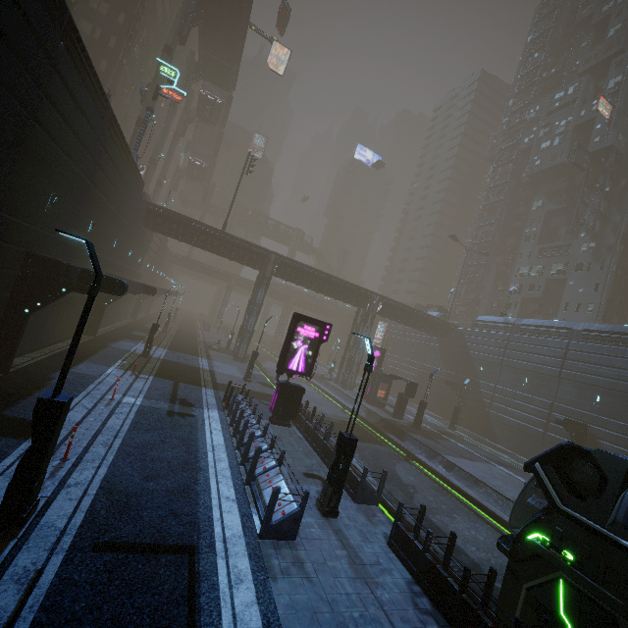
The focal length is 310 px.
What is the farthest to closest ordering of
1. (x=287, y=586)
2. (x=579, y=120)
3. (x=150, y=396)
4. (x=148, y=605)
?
1. (x=579, y=120)
2. (x=150, y=396)
3. (x=287, y=586)
4. (x=148, y=605)

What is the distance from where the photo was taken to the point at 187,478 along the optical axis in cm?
937

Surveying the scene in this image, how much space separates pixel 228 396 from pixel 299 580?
10748 millimetres

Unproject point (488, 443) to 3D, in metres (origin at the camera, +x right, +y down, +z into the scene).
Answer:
(17.85, 13.23, 32.19)

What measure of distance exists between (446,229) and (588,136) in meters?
32.6

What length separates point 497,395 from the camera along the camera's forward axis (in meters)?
34.5

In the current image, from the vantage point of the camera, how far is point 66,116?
11.9m

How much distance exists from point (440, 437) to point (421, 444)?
5.29 m

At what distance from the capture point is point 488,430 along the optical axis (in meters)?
34.5

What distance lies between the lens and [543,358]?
31.5m

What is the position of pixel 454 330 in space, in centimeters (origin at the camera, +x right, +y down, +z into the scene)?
(1914, 220, 4269)

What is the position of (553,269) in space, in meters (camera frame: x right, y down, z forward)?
(36.51, -6.79, 47.78)

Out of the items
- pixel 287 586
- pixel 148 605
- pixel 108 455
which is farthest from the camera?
pixel 108 455

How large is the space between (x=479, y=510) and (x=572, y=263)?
4477 centimetres

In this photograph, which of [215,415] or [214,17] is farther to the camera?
[214,17]

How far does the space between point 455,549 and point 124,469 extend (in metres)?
12.4

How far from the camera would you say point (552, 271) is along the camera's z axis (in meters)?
47.8

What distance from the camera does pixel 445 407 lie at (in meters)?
40.4

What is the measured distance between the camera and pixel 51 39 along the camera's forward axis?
9797mm

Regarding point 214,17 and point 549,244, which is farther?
point 549,244

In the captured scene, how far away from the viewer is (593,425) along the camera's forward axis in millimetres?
26453

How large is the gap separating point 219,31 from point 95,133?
37265 millimetres

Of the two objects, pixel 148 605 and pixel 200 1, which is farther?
pixel 200 1
